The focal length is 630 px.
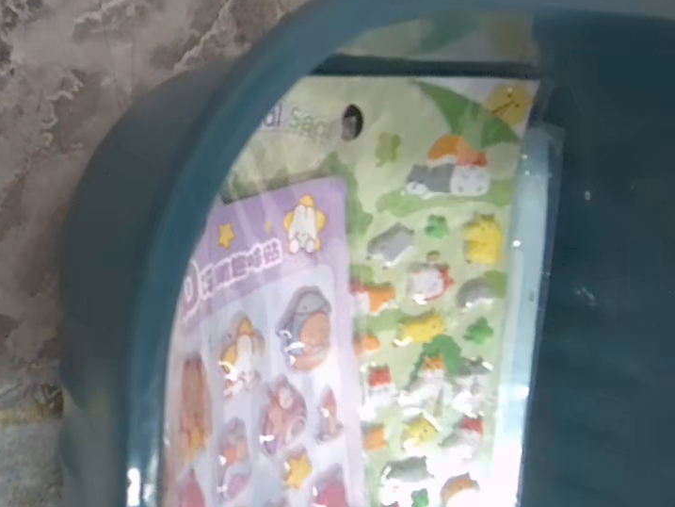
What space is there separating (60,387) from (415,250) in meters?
0.10

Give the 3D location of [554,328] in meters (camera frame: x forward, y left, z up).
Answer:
(0.215, -0.057, -0.019)

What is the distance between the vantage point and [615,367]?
0.21 meters

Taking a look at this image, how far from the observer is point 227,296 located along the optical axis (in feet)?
0.46

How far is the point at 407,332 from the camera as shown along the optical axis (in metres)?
0.18

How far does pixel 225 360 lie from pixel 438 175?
7.2 cm

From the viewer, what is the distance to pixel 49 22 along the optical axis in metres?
0.11

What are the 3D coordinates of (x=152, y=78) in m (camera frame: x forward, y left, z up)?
(0.130, 0.040, 0.035)

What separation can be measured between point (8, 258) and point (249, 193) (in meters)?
0.05

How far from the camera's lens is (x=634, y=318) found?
7.96 inches

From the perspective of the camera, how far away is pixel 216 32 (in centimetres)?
13.9

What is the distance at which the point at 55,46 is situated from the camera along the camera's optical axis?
0.377ft

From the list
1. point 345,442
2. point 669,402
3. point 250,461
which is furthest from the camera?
point 669,402

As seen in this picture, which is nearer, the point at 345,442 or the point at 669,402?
the point at 345,442

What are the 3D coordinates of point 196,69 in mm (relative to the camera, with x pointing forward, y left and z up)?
(136, 31, 38)

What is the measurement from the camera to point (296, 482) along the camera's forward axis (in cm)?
16.1

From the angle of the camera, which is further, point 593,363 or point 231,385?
point 593,363

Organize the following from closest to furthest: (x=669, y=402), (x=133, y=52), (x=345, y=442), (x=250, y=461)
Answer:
(x=133, y=52), (x=250, y=461), (x=345, y=442), (x=669, y=402)

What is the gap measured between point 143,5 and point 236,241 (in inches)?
2.05

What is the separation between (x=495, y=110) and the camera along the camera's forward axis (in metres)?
0.19

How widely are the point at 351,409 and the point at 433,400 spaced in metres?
0.03

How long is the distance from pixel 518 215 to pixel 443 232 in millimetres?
27

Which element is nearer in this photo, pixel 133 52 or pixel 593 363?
pixel 133 52
